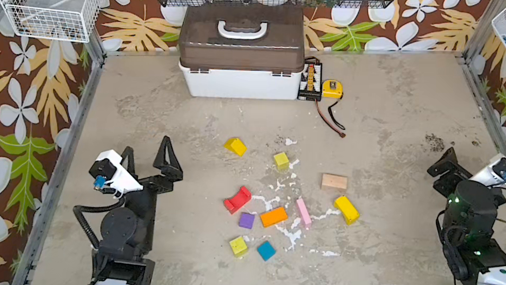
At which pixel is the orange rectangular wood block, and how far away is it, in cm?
(271, 218), 89.6 cm
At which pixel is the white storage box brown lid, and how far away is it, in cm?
(228, 50), 95.5 cm
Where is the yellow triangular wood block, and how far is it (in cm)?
(234, 144), 100.4 cm
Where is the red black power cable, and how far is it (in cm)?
(338, 125), 105.6 cm
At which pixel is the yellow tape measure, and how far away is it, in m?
(334, 89), 1.110 m
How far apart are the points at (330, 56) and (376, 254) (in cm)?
60.9
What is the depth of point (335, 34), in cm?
121.7
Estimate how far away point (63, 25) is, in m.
0.801
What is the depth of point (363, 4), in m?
1.113
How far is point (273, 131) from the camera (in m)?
1.056
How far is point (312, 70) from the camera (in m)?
1.166
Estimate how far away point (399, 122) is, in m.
1.071
